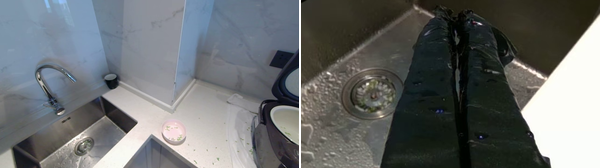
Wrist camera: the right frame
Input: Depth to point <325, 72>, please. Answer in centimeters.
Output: ~69.9 centimeters.
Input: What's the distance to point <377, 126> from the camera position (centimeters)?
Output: ~63.6 centimeters.
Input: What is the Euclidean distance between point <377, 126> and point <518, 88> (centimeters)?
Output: ~27.1 centimeters.
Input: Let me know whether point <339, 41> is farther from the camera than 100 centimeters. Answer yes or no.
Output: No.
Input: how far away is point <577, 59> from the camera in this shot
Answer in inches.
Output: ~16.9 inches.
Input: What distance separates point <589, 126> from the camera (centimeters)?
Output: ~37.4 centimeters.
